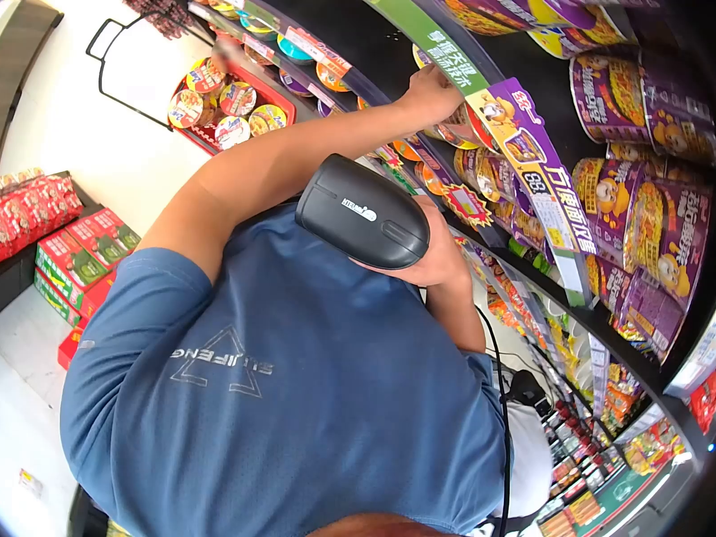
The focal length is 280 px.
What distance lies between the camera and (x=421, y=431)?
0.584 feet

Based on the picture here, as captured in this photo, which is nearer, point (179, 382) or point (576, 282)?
point (179, 382)

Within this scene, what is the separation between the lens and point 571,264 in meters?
0.324

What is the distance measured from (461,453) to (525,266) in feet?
1.680

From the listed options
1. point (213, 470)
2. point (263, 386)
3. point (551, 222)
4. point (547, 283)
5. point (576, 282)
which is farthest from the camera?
point (547, 283)

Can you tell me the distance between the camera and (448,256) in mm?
251

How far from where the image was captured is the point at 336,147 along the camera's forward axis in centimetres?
25.8

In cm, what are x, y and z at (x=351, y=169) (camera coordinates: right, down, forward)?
(-0.4, -7.2, 19.3)

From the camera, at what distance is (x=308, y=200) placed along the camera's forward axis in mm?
192

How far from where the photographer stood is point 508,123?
217mm

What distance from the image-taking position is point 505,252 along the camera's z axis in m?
0.616

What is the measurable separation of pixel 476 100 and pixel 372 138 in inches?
4.77

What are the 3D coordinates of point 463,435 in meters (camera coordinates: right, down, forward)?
(0.092, 0.140, 0.189)

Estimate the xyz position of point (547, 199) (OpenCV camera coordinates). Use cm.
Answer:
(22.9, -8.0, 26.4)

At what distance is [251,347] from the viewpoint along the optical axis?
158 millimetres

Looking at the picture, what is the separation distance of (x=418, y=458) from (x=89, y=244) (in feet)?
4.307

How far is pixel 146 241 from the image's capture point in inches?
7.52

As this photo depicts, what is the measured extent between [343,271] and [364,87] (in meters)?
0.366

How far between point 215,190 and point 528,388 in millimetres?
934

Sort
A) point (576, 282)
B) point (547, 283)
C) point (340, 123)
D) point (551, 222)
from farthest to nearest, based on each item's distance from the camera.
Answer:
point (547, 283)
point (576, 282)
point (551, 222)
point (340, 123)

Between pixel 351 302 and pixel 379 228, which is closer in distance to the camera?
pixel 379 228

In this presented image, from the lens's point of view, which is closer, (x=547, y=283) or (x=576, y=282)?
(x=576, y=282)

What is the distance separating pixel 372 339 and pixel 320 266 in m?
0.092
